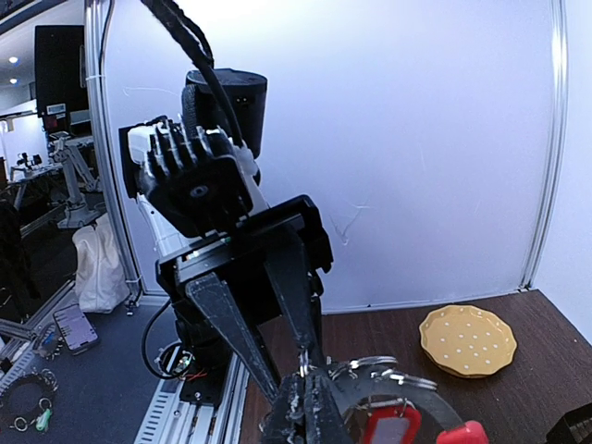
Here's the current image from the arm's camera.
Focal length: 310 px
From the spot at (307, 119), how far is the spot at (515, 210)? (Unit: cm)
roughly 53.0cm
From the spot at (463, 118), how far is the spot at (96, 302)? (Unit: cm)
roughly 88.5cm
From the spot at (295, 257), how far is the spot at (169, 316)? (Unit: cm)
roughly 58.9cm
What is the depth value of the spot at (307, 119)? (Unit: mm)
roughly 571mm
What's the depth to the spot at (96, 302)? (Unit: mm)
roughly 589mm
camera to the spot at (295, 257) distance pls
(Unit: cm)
roughly 15.8cm
